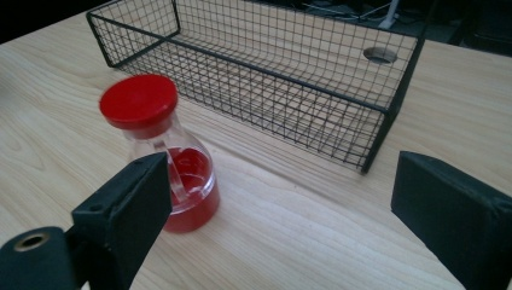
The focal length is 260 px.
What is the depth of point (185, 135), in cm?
17.3
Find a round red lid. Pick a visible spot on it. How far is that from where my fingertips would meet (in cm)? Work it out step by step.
Where the fingertips would meet: at (276, 160), depth: about 11.2 cm
Round red lid: at (139, 100), depth: about 14.4 cm
Ahead = object depth - fingertip depth = 14.4 - 11.2 = 3.2 cm
Right of the fingertips: about -7.3 cm
Down from the fingertips: about -3.1 cm
Total distance = sqrt(ahead^2 + right^2 + down^2) = sqrt(3.2^2 + (-7.3)^2 + (-3.1)^2) = 8.6 cm
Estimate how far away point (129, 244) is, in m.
0.063
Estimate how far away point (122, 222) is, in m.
0.060
